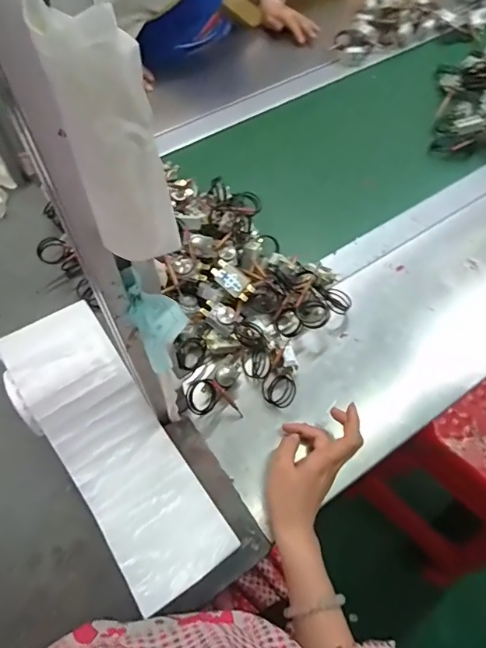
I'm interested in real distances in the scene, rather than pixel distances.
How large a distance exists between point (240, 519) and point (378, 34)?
968 mm

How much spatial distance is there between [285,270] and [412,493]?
92.5 cm

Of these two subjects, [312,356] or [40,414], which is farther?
[312,356]

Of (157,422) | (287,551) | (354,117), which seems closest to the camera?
(287,551)

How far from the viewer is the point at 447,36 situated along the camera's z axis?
949mm

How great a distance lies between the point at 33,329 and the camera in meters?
0.506

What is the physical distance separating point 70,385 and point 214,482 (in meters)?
0.191

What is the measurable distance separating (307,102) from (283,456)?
68.5 cm

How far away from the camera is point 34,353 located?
1.586 ft

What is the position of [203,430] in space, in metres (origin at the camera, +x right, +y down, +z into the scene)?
(-0.048, 0.128, 0.526)

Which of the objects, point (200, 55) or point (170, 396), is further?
point (200, 55)

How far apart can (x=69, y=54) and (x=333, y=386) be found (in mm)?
485

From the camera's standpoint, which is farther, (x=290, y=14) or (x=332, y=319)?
(x=290, y=14)

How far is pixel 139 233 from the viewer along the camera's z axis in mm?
223

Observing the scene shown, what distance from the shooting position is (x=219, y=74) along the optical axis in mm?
957

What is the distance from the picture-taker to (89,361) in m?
0.484

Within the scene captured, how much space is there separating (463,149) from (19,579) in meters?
0.895

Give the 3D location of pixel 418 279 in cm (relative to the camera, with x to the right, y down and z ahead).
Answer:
(25.6, -6.5, 64.2)

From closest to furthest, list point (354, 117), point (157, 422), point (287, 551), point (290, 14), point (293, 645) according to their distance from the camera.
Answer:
point (293, 645) < point (287, 551) < point (157, 422) < point (354, 117) < point (290, 14)

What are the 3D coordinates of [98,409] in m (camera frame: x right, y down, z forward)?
(-0.160, 0.095, 0.480)

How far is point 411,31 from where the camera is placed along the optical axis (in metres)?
0.917

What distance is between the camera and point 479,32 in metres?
0.949

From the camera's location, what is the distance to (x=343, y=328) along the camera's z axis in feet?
1.951
